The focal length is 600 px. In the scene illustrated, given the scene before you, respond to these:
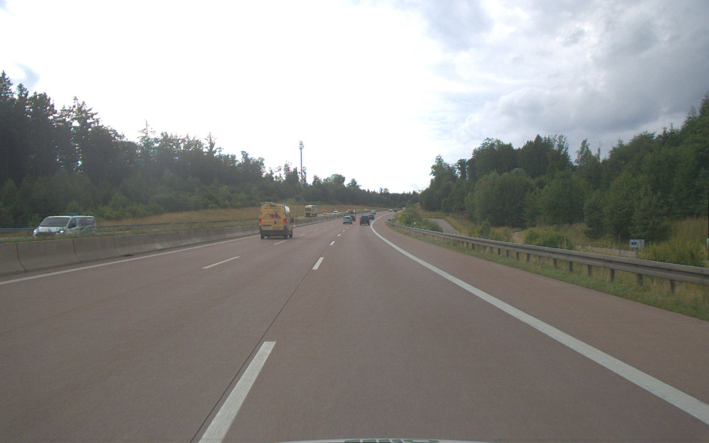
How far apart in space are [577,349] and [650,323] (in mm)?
2706

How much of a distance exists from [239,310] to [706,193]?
6036 centimetres

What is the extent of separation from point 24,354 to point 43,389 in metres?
1.65

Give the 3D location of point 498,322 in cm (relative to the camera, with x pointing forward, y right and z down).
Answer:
(912, 211, 152)

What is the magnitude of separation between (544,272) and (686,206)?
5335 cm

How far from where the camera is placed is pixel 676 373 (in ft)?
20.1

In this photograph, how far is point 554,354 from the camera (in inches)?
274

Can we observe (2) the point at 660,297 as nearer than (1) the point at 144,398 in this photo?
No

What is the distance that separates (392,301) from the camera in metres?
11.5

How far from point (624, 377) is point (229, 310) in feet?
21.0

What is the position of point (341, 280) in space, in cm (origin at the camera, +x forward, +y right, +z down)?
(1541, -49, 153)

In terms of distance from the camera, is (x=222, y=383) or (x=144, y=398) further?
(x=222, y=383)

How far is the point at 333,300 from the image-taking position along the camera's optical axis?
11602mm

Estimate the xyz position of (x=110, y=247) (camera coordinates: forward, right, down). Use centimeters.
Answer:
(2335, -977, 112)

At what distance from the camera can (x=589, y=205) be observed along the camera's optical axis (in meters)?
72.0

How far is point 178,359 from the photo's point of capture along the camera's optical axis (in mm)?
6520

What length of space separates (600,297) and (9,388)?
1062 cm

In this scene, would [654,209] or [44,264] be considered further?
[654,209]

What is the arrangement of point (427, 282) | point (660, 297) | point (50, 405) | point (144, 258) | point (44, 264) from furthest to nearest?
point (144, 258) → point (44, 264) → point (427, 282) → point (660, 297) → point (50, 405)

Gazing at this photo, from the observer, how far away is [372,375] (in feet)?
19.5

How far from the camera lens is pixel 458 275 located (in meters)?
16.9

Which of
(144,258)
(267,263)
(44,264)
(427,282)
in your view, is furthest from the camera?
(144,258)

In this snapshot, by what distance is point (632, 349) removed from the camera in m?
7.32
